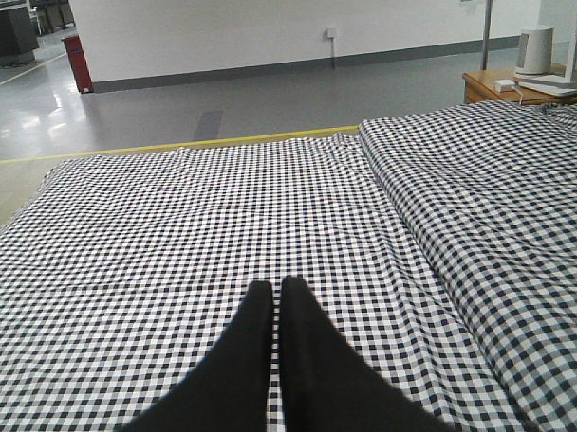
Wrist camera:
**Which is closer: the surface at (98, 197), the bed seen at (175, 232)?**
bed seen at (175, 232)

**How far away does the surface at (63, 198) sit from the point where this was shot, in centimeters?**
130.7

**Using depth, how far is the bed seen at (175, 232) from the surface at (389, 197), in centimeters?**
49.8

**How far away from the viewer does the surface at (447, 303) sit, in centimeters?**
76.7

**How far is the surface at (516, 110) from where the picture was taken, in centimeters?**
129.9

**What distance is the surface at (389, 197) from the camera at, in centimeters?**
109.1

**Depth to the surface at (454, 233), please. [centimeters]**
83.4

